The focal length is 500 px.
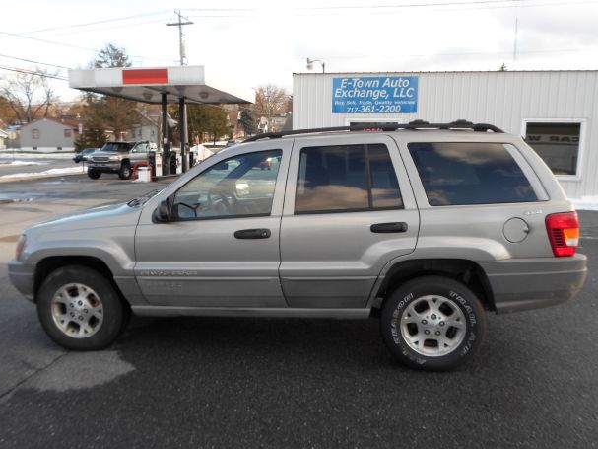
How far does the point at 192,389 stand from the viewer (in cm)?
348

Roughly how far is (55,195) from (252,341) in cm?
1550

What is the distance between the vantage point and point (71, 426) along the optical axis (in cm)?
302

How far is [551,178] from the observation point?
3695 millimetres

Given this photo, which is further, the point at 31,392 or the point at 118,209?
the point at 118,209

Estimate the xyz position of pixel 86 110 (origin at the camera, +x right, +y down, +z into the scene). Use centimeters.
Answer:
(-2237, -1201, 5316)

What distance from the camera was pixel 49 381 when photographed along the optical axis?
3.64 m

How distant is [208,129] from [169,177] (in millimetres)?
49342

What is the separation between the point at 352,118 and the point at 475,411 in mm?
13073

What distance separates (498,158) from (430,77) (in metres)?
11.9

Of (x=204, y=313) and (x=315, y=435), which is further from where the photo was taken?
(x=204, y=313)

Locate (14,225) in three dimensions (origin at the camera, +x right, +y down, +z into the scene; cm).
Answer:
(-615, 2, 1090)

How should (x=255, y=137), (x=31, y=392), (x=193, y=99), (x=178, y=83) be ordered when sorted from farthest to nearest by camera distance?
(x=193, y=99) > (x=178, y=83) > (x=255, y=137) > (x=31, y=392)

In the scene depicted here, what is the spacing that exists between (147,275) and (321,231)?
141 cm

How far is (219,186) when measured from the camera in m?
4.01

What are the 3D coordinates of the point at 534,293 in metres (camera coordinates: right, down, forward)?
(1.69, 0.50, 3.62)

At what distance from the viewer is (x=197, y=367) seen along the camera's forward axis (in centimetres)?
383

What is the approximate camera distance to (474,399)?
332cm

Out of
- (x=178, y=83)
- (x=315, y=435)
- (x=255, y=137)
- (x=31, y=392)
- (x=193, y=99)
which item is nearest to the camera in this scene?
(x=315, y=435)

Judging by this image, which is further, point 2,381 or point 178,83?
point 178,83

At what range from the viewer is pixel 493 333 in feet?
14.9

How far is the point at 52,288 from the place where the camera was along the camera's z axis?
4099mm

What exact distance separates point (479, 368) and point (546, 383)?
0.46 metres
